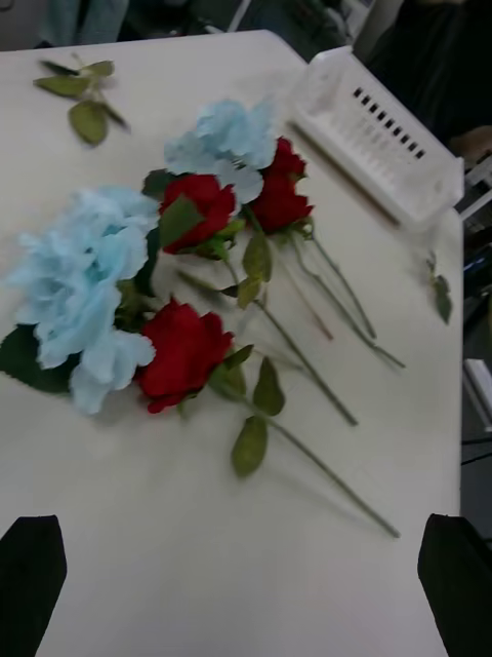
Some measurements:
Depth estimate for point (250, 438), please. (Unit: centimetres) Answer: About 34.7 cm.
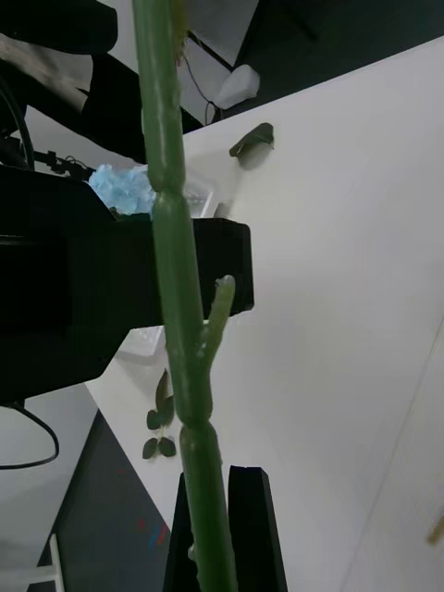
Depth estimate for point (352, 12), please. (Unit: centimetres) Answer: About 165.7 cm.
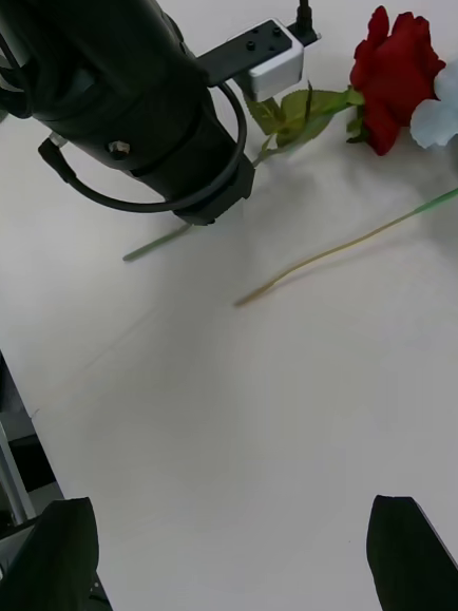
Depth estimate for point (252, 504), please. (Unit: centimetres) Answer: About 31.6 cm.
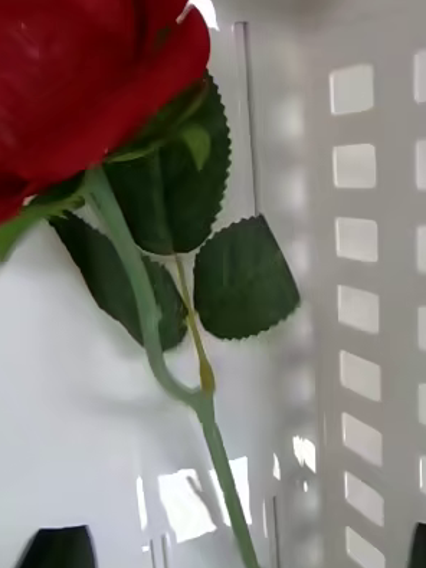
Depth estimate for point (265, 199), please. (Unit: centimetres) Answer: About 20.0 cm.
